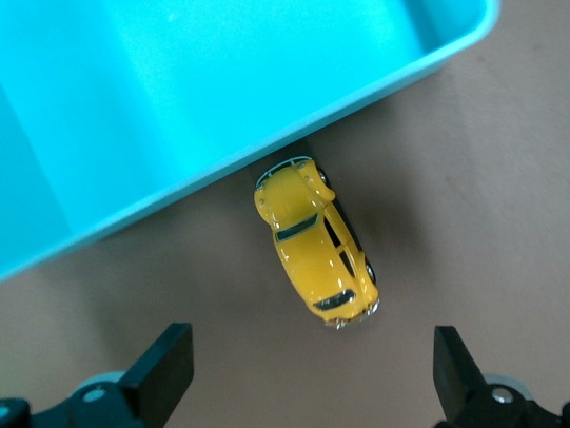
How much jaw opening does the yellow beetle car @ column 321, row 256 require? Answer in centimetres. 4.8 centimetres
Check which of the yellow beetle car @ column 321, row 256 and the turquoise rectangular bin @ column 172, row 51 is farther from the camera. the turquoise rectangular bin
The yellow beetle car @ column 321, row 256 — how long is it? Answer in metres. 0.110 metres
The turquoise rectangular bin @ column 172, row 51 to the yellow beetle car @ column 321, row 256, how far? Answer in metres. 0.172 metres
